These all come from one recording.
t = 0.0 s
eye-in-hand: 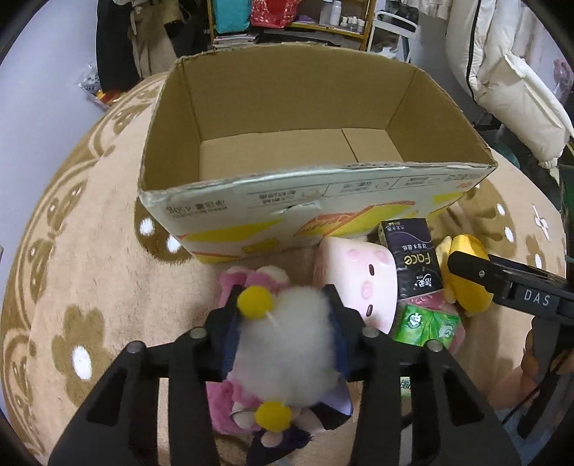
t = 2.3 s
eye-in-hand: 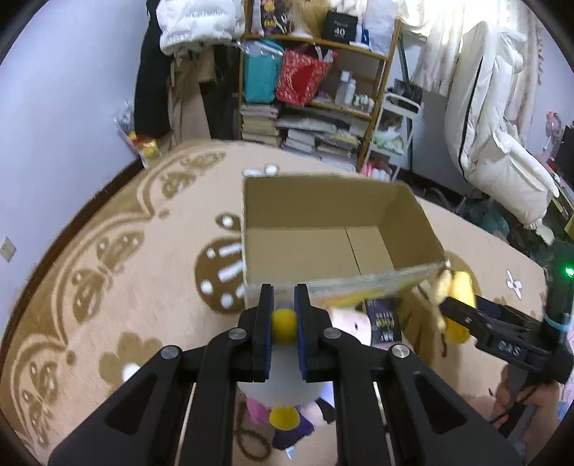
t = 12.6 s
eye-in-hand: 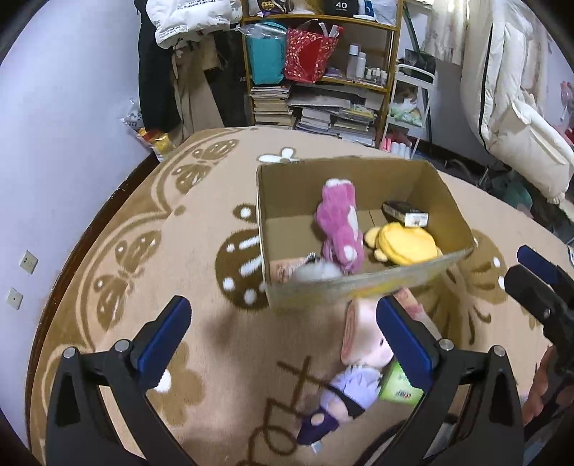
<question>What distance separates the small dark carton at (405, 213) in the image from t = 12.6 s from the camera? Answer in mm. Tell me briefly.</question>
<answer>273 mm.</answer>
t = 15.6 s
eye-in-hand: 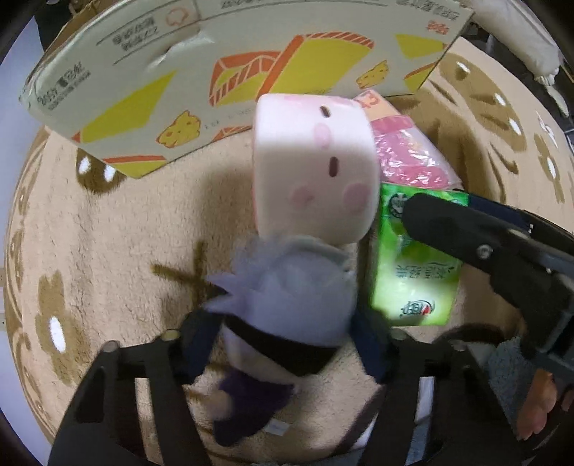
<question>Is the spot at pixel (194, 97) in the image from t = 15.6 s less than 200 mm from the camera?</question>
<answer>yep</answer>
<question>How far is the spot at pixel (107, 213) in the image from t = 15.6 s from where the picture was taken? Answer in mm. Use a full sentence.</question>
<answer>The camera is 122 mm from the spot at pixel (107, 213) in the image from t = 15.6 s.</answer>
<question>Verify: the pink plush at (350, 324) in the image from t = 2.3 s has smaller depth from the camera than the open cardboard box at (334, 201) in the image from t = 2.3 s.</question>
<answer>yep</answer>
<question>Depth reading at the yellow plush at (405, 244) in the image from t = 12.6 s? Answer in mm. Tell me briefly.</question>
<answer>About 253 mm from the camera.</answer>
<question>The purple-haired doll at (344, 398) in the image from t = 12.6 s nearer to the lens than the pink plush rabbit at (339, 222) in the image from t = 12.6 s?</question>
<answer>yep</answer>
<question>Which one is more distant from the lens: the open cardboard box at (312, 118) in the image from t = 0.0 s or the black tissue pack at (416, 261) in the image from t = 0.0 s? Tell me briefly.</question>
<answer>The more distant is the open cardboard box.</answer>
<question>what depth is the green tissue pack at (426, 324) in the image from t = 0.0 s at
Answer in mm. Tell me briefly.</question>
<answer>Close to 127 mm.</answer>
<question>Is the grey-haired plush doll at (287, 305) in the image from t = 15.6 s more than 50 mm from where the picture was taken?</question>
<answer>yep</answer>
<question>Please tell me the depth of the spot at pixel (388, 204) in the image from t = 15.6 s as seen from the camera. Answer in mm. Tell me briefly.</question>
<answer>Roughly 93 mm.</answer>
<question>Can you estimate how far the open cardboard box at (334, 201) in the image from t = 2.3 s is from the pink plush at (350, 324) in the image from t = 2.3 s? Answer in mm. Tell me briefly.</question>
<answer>I get 175 mm.</answer>
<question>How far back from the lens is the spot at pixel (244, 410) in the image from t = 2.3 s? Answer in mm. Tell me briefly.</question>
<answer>About 188 mm.</answer>
